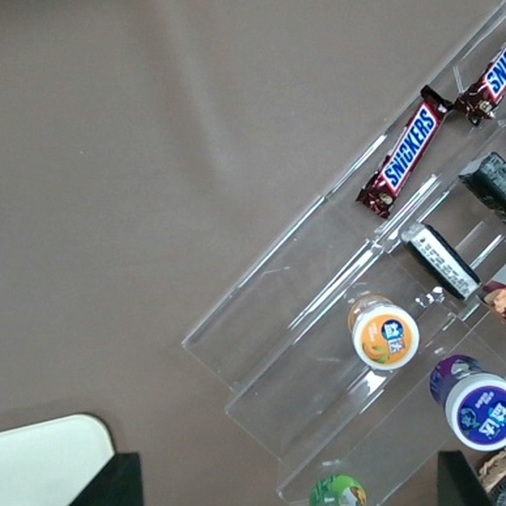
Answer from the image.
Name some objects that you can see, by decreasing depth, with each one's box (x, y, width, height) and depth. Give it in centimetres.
- brown candy bar: [357, 86, 95, 132]; 51.8 cm
- small black box: [403, 222, 78, 79]; 43.0 cm

